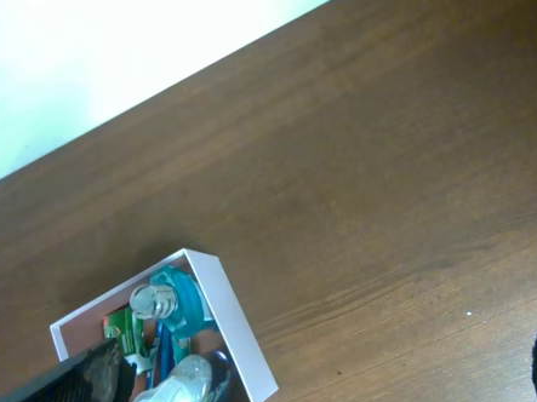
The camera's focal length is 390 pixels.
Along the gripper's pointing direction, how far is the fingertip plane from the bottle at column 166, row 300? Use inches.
8.9 inches.
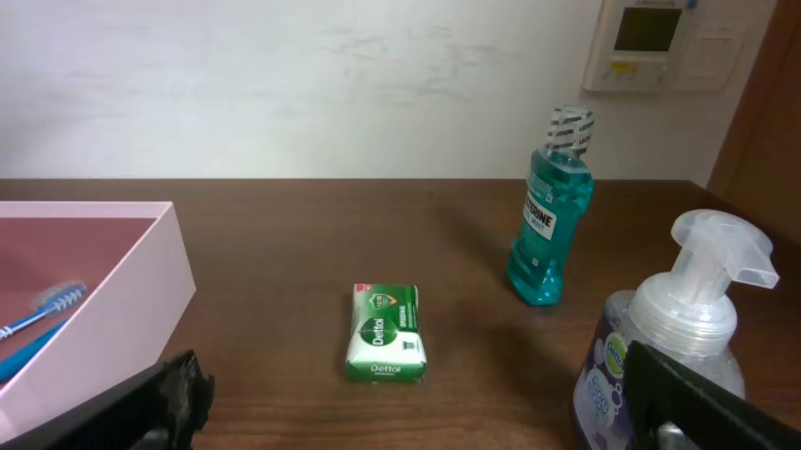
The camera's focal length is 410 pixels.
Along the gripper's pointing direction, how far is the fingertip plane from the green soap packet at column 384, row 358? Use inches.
5.8 inches.
